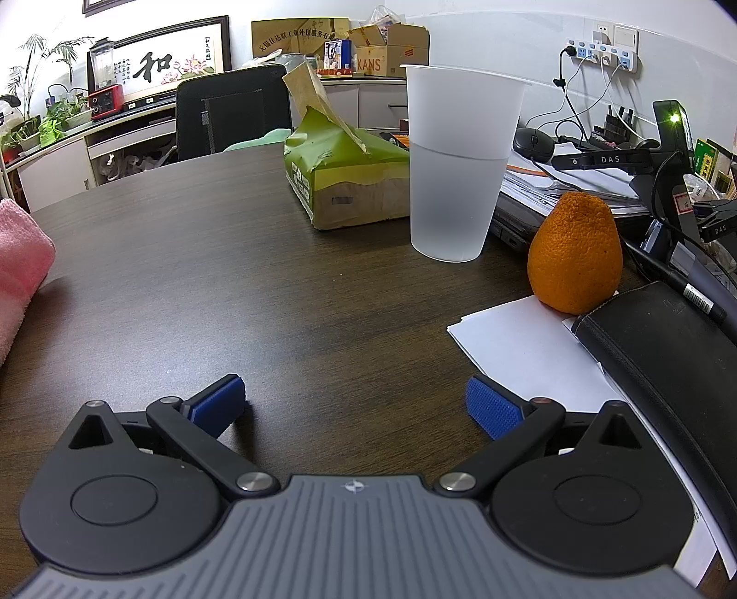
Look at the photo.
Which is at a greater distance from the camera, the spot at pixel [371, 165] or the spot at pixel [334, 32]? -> the spot at pixel [334, 32]
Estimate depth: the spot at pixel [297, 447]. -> about 13.5cm
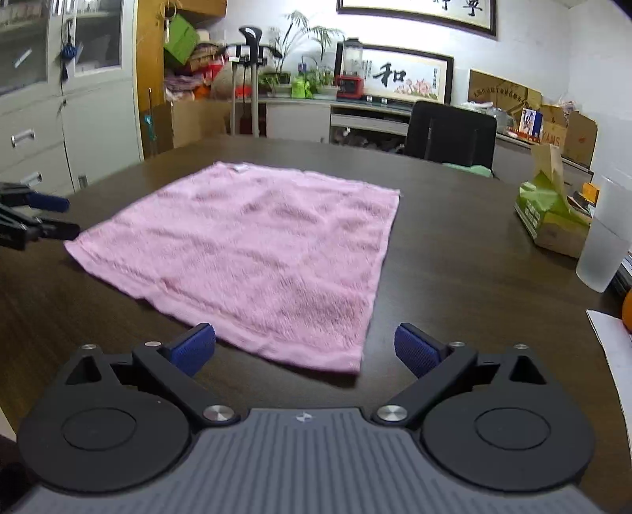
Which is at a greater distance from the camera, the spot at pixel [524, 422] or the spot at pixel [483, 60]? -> the spot at pixel [483, 60]
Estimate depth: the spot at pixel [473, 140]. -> about 119.2cm
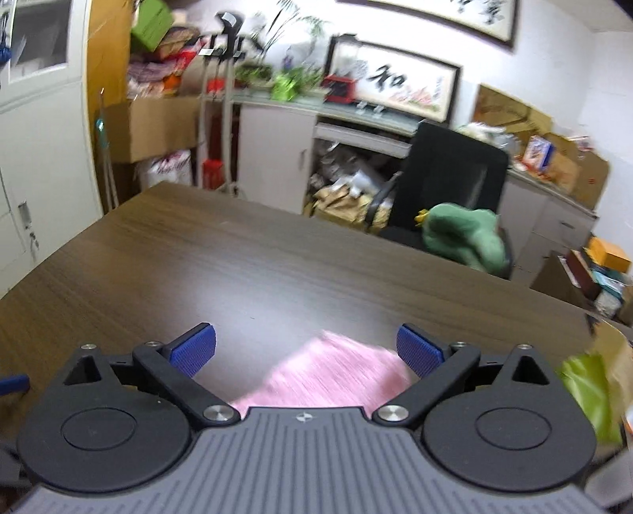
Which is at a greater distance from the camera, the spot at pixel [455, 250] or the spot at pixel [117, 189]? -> the spot at pixel [117, 189]
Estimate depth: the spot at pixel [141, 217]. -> about 47.7cm
